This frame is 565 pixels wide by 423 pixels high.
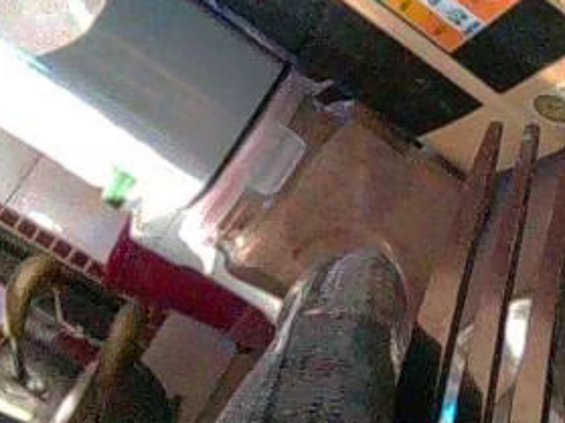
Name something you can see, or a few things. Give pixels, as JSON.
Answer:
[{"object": "fork", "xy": [533, 302]}]

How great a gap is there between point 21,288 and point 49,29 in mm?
234

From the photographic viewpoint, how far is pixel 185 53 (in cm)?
47.8

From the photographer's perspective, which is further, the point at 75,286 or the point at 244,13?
the point at 75,286

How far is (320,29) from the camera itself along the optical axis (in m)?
0.423

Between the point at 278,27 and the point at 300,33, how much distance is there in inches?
0.60

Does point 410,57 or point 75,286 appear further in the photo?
point 75,286

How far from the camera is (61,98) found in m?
0.481

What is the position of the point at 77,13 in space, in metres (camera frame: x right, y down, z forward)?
(-0.111, -0.110, 0.473)

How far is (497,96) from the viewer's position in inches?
14.84

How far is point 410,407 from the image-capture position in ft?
0.227

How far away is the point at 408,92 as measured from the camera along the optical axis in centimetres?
42.7

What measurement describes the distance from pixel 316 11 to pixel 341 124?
74 mm

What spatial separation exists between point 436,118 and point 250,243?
0.126m

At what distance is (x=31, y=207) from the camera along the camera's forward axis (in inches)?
35.06

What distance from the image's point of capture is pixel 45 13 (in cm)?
47.5

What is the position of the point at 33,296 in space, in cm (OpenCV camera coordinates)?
(-18.5, 6.5, 64.8)

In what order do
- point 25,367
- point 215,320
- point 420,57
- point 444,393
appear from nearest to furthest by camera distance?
point 444,393 → point 420,57 → point 25,367 → point 215,320
